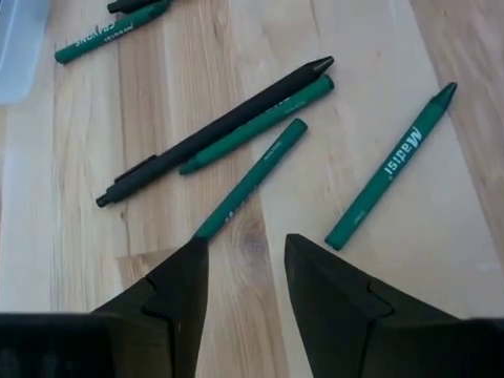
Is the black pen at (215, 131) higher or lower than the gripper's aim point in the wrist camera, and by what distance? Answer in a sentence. In the tool frame, the black pen at (215, 131)'s up/down displacement from the approach line is 1.0 in up.
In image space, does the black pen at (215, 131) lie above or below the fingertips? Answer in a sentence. The black pen at (215, 131) appears above the fingertips in the photo.
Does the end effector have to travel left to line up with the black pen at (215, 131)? yes
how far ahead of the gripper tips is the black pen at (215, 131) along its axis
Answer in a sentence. Ignoring sideways offset, the black pen at (215, 131) is ahead of the fingertips along the gripper's axis by 3.1 in.
